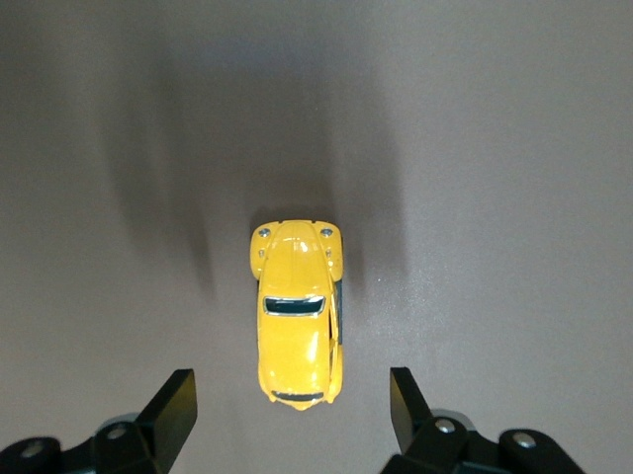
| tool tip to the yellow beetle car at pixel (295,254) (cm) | 5 |
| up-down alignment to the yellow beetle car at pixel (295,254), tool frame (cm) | up 5 |
